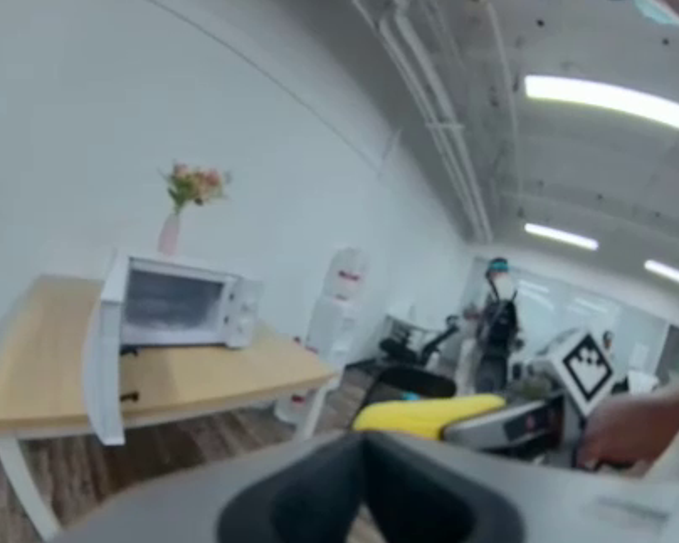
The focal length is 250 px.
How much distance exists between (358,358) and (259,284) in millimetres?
2435

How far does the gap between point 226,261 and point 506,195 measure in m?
4.784

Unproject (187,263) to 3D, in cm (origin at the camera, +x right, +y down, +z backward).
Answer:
(-44.6, -3.3, -69.5)

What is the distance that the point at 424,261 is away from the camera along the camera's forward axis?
3642 mm

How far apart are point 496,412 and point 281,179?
176.3cm

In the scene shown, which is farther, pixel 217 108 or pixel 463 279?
pixel 463 279

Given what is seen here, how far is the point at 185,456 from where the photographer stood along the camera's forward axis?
967mm

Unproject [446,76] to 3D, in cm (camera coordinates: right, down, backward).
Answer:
(91.7, -179.7, -192.8)

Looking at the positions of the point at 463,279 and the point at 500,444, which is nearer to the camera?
the point at 500,444

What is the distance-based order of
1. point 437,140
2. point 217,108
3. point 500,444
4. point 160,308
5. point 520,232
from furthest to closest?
point 520,232 → point 437,140 → point 217,108 → point 160,308 → point 500,444

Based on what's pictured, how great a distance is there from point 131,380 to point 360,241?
2200 mm

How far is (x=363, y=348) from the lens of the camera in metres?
3.012

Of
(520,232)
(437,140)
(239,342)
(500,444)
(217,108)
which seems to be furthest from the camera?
(520,232)

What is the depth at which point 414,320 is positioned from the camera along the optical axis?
11.605 feet

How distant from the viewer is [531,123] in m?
2.558

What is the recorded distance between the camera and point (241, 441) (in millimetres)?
1211

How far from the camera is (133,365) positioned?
506 millimetres

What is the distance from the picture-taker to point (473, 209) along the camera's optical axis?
3.684 metres

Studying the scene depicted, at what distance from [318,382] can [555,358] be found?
2.497ft

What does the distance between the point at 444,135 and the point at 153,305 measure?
2.746 meters

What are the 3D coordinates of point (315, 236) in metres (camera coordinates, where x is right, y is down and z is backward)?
(-0.194, -0.283, -2.028)

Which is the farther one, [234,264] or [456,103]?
[456,103]

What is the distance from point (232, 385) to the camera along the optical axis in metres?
0.592
